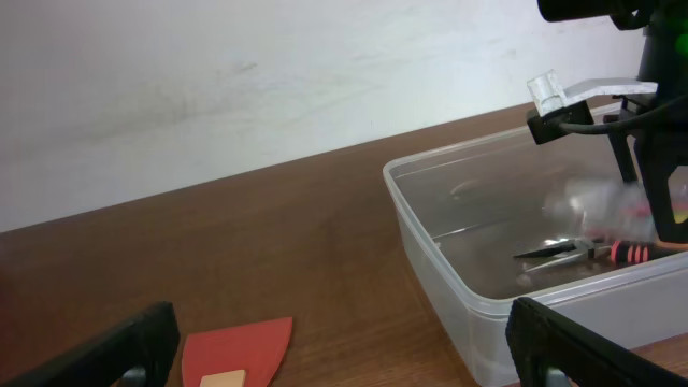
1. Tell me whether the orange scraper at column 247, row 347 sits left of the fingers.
Yes.
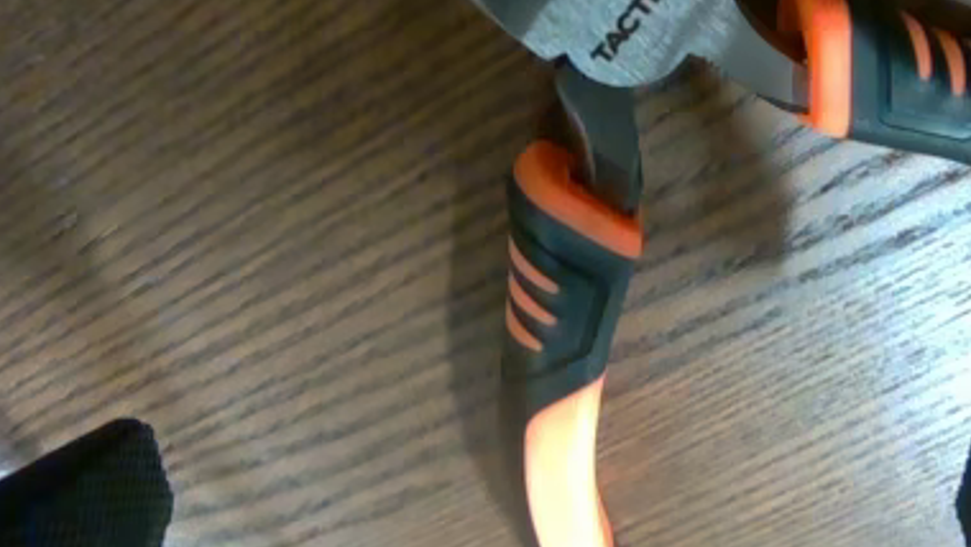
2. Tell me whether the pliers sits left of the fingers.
No.
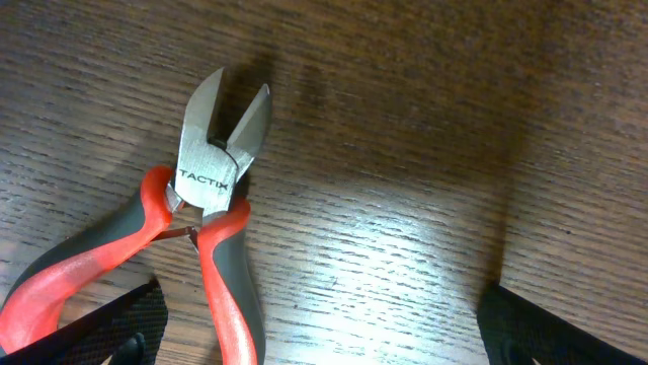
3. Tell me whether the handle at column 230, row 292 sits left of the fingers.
Yes.
